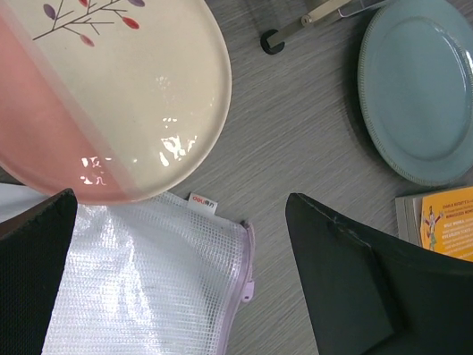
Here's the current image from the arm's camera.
The pink-and-cream plate @ <90, 69>, compared to the grey-green plate @ <418, 53>, appears on the left side in the image.
Judged by distance to the camera, the pink-and-cream plate @ <90, 69> versus the grey-green plate @ <418, 53> is closer.
